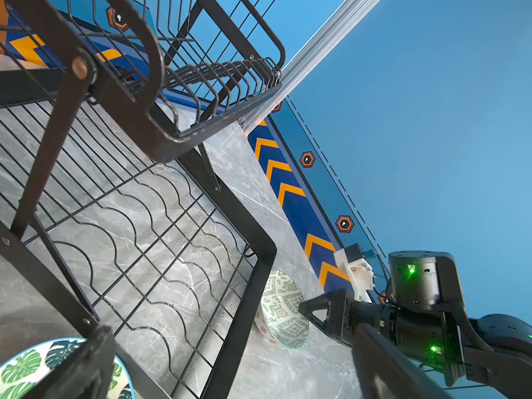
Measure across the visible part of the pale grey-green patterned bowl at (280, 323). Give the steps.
Actual size ≈ 10.6 cm
Edge pixels: (275, 344), (295, 284)
Size in pixels = sqrt((295 - 275)^2 + (344 - 284)^2) = 63 px
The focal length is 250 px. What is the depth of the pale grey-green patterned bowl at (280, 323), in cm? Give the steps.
Distance from the camera = focal length * actual size / size in pixels = 250 * 10.6 / 63 = 42.1 cm
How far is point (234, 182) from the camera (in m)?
0.595
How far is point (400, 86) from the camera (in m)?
0.566
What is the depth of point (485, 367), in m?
0.249
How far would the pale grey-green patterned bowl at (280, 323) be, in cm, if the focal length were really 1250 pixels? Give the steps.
Distance from the camera = focal length * actual size / size in pixels = 1250 * 10.6 / 63 = 210.3 cm
